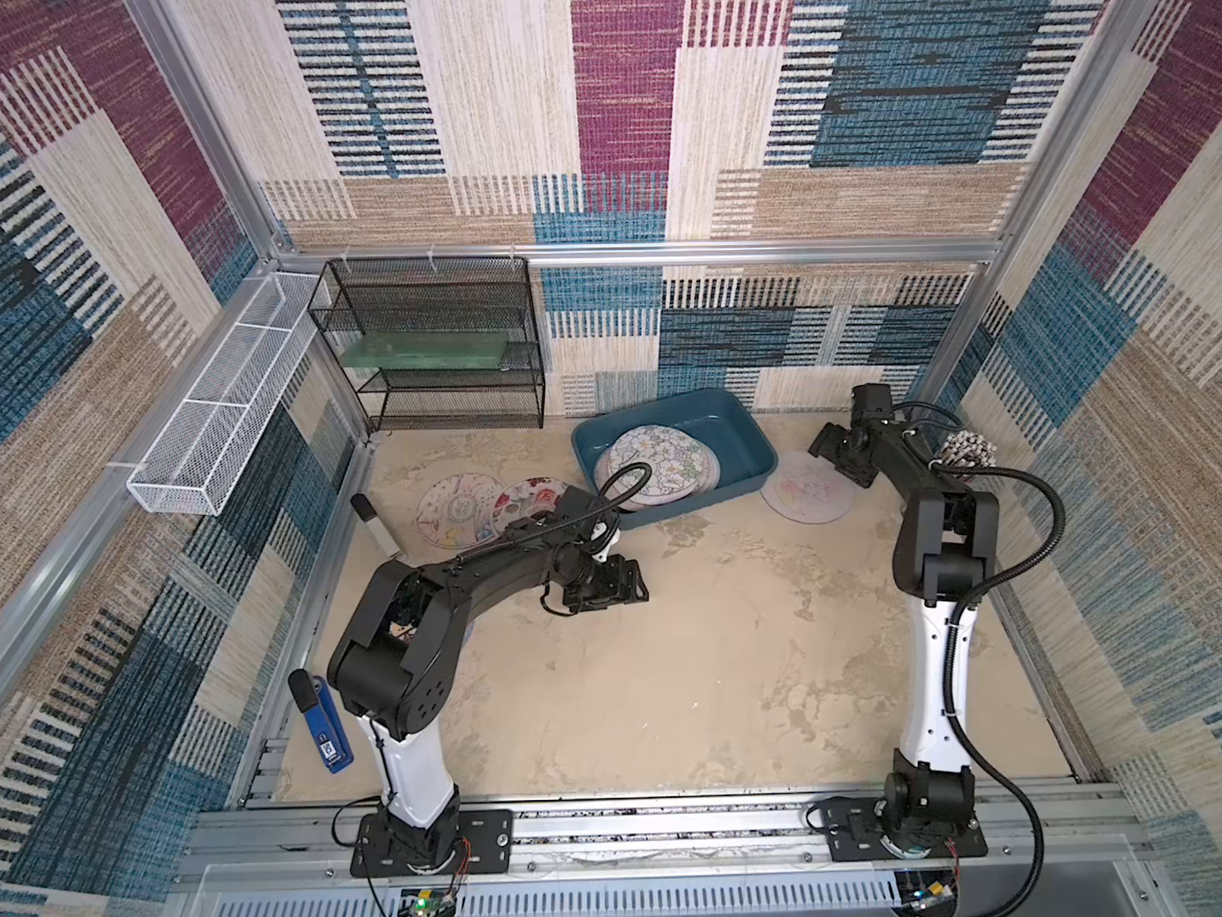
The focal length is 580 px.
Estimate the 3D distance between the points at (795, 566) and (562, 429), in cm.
54.7
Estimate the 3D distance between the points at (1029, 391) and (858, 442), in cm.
31.7
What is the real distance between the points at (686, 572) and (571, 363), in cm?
47.4
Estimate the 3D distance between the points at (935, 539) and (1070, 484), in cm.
35.9
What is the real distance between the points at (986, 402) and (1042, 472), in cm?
18.6
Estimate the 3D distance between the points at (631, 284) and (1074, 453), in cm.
73.8
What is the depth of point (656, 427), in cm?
117.3
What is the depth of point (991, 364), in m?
1.028
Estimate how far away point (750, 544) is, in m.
1.040
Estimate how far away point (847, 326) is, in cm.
111.3
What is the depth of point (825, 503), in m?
1.093
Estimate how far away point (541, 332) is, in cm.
111.0
